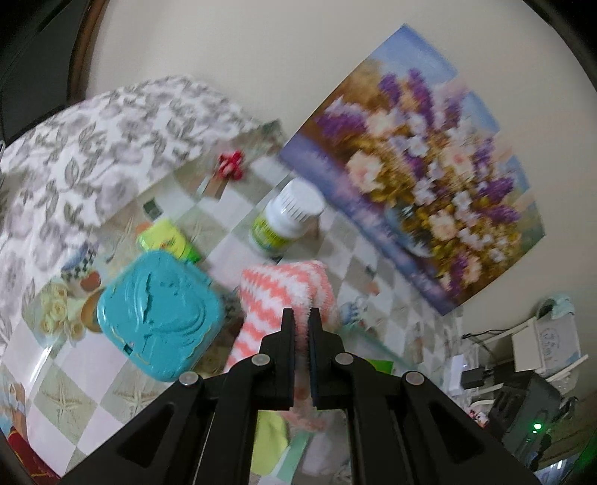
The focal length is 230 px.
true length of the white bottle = 10.9 centimeters.
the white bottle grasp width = 5.6 centimeters.
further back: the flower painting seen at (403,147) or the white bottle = The flower painting.
